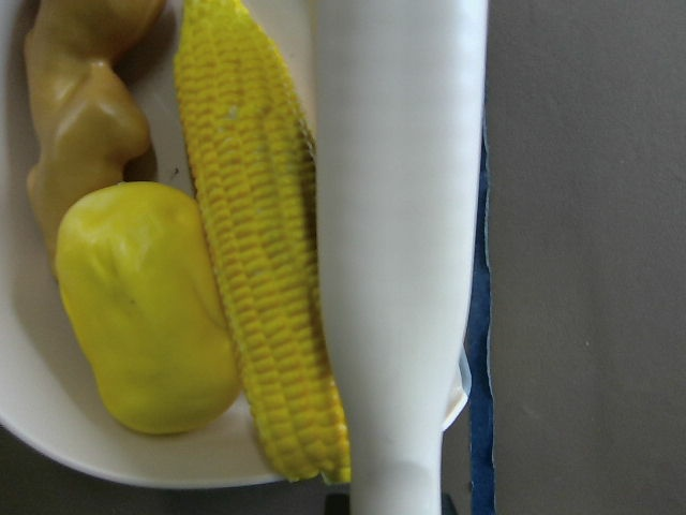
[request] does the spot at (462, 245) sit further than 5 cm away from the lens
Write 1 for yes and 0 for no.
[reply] 1
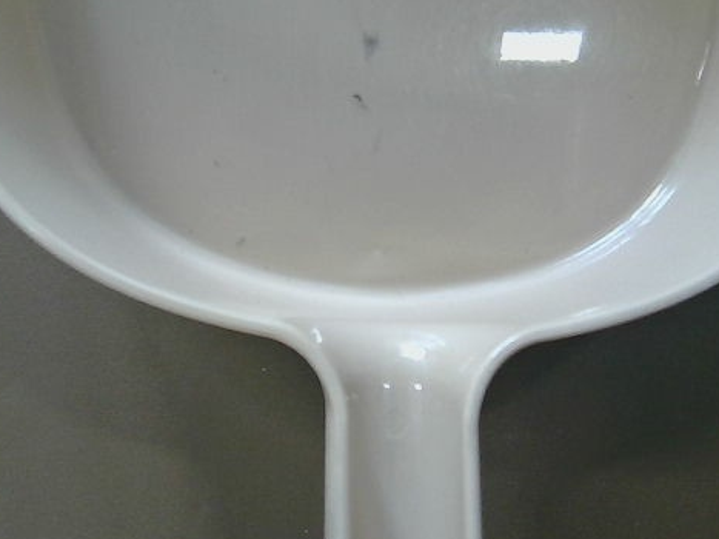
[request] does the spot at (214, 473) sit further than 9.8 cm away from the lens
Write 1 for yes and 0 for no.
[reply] 1
